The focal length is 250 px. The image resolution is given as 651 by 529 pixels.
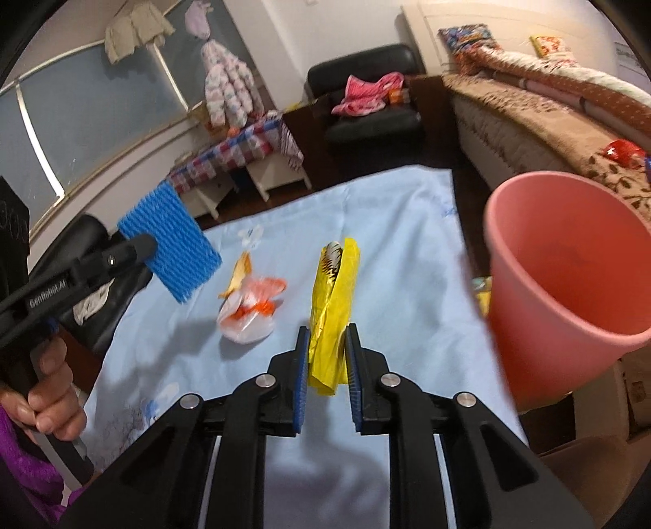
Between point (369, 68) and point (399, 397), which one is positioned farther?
point (369, 68)

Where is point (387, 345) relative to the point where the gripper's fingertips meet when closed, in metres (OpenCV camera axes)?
(0.044, 0.021, 0.049)

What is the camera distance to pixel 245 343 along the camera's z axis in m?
0.232

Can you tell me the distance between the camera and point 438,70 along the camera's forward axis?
1.195 m

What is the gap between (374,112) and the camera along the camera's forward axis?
121.4cm

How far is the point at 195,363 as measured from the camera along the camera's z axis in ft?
0.765

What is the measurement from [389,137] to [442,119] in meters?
0.314

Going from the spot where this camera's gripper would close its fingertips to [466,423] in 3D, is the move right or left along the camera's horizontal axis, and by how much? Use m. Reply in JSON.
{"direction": "right", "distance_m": 0.039}

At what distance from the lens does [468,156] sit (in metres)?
1.050

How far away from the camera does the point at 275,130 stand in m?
1.298

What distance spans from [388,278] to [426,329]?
6.6cm

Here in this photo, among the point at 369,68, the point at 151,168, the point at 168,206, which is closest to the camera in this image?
the point at 168,206

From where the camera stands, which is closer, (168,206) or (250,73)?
(168,206)

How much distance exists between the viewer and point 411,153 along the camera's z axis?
120.6 cm

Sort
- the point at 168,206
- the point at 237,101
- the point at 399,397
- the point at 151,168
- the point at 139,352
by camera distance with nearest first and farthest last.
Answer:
1. the point at 399,397
2. the point at 168,206
3. the point at 139,352
4. the point at 237,101
5. the point at 151,168

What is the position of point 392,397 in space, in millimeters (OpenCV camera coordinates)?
(21, 41, 71)

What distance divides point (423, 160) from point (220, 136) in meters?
1.462

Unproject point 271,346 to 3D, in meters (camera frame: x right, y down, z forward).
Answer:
(-0.051, 0.071, 0.219)

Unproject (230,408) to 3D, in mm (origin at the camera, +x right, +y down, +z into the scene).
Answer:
(-29, 41, 62)

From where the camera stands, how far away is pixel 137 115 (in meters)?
1.394

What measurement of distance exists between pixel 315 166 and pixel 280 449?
1.470 m

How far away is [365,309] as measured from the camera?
0.691ft

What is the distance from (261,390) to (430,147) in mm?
1404

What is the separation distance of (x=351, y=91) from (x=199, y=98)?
162.2 centimetres

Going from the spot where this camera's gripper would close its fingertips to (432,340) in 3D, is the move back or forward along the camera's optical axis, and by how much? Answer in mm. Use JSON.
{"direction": "forward", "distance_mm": 32}

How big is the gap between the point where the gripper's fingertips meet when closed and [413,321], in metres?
0.084
